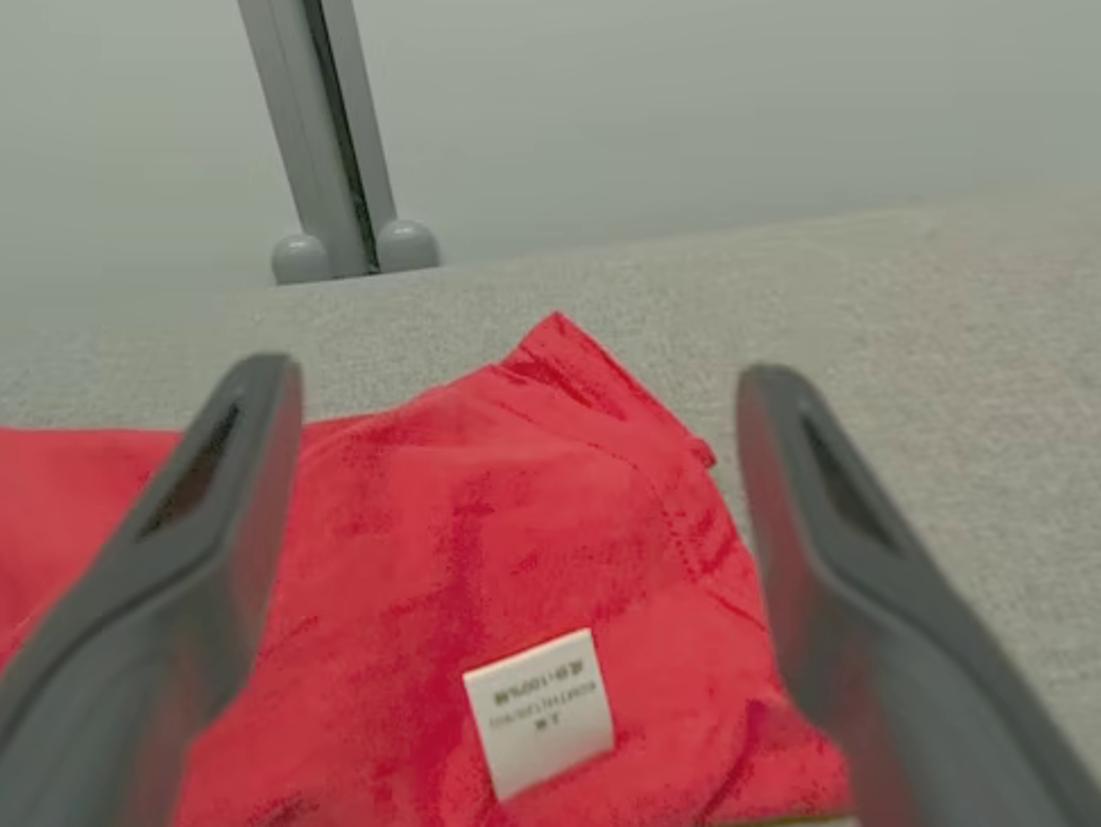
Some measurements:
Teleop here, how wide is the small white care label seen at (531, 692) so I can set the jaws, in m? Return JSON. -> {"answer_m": 0.025}
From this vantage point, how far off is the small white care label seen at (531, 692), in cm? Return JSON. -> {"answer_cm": 20.7}
